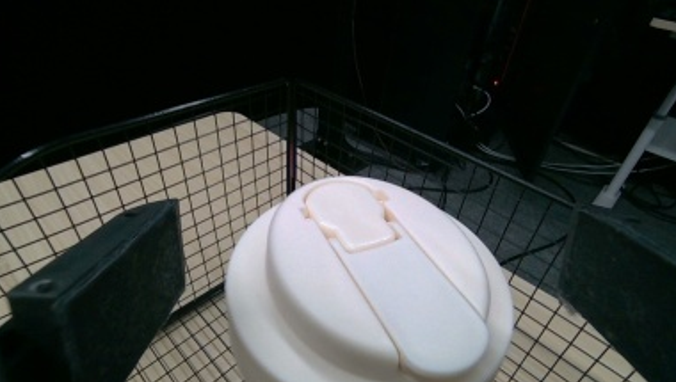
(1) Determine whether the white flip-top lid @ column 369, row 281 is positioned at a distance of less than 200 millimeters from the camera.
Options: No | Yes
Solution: Yes
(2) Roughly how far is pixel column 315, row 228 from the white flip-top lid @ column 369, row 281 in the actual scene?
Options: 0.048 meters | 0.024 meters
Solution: 0.024 meters
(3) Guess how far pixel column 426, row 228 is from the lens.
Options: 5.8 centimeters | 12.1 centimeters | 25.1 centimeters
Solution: 12.1 centimeters
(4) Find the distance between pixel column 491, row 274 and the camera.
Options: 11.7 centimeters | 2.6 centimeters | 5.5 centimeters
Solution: 11.7 centimeters
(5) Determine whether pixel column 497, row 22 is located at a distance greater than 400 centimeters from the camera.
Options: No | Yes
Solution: No
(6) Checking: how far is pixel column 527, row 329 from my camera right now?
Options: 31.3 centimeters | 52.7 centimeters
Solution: 31.3 centimeters
